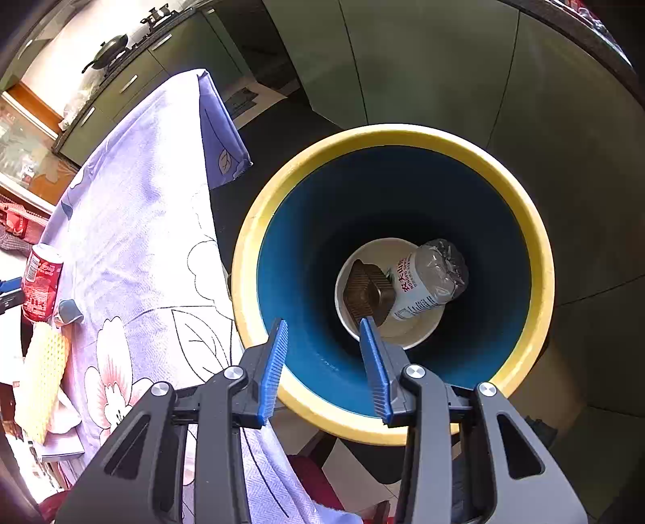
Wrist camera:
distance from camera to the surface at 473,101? 324 mm
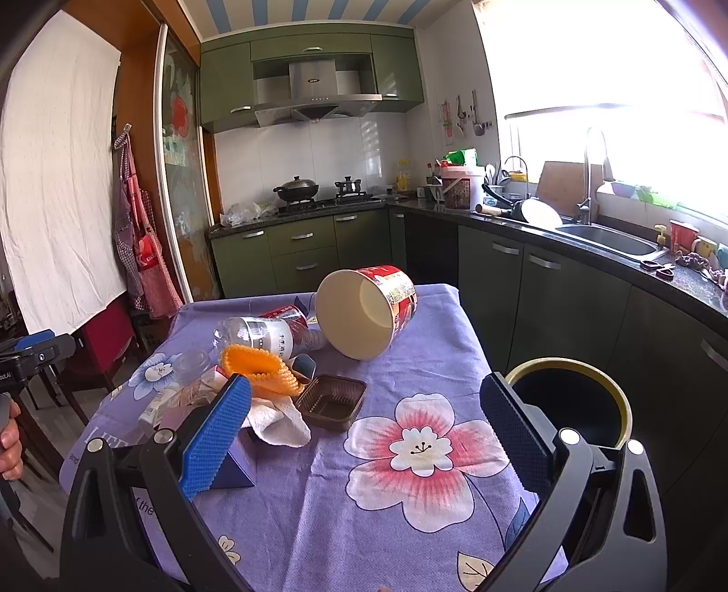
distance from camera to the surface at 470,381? 338 mm
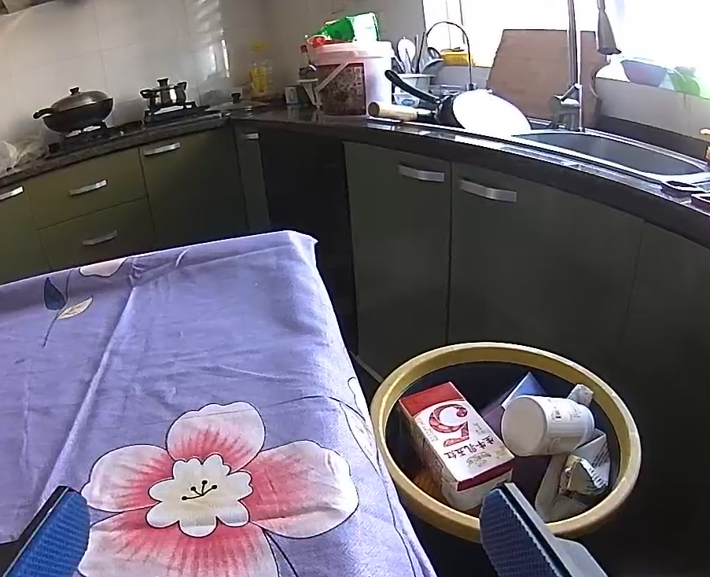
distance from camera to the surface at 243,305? 468 mm
